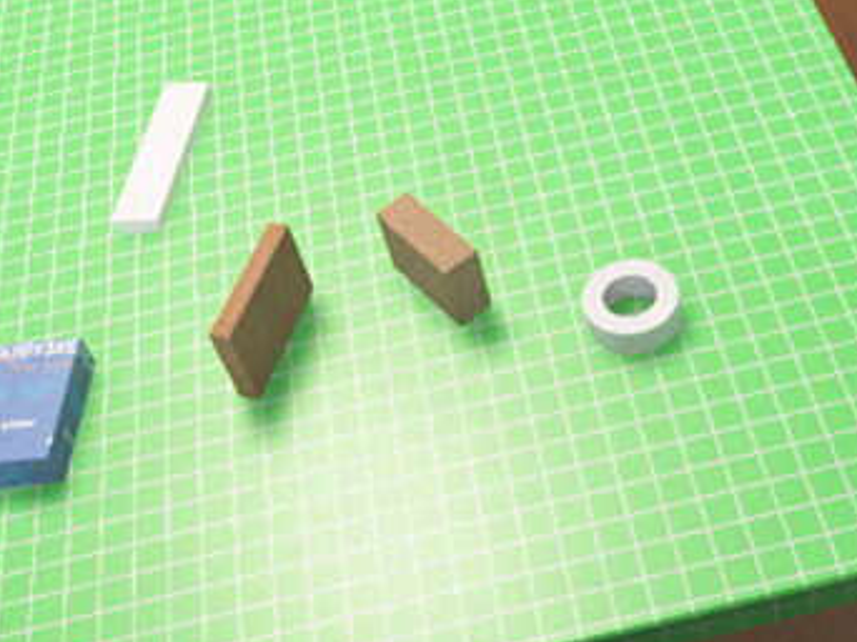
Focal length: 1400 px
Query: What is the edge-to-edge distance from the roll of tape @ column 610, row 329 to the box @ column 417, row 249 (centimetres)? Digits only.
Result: 6
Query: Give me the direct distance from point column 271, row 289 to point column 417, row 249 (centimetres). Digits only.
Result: 9
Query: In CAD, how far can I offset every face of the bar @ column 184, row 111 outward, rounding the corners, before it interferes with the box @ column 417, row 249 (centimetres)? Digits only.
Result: 17
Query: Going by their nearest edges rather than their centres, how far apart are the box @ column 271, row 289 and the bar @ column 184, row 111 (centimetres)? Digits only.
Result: 11
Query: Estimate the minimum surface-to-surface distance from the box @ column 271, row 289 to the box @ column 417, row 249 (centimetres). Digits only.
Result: 5
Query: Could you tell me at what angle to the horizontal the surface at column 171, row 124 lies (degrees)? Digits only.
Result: 0
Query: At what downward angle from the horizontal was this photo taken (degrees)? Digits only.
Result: 48
